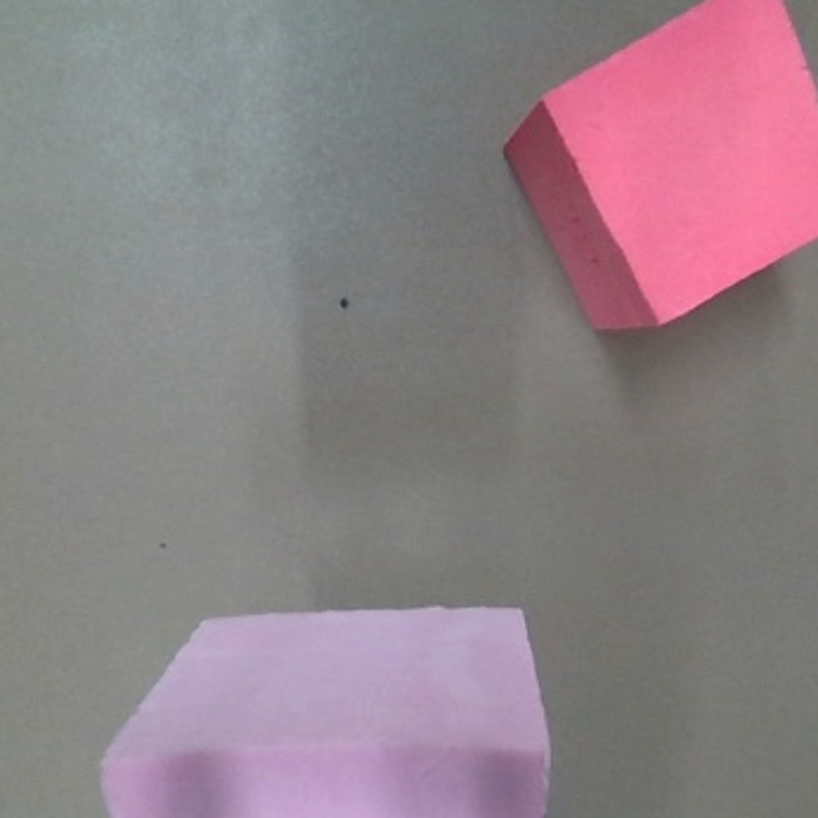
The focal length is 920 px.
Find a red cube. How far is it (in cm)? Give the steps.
Pixel: (686, 152)
Endpoints: (548, 240), (816, 89)
Apparent size = sqrt((816 - 548)^2 + (240 - 89)^2) = 308 px
True size: about 7.7 cm
Depth = focal length * true size / apparent size = 920 * 7.7 / 308 = 23.0 cm
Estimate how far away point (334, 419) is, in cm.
28.0
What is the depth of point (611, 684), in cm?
30.4
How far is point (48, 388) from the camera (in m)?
0.27
